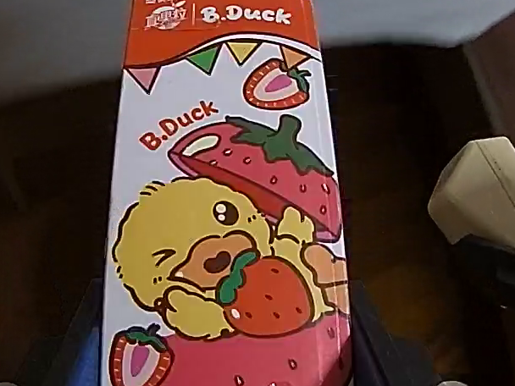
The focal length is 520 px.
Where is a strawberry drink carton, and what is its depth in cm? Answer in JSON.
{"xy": [228, 350], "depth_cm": 9.7}
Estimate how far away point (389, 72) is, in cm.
90.7
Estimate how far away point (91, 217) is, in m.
0.77
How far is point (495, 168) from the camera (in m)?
0.17
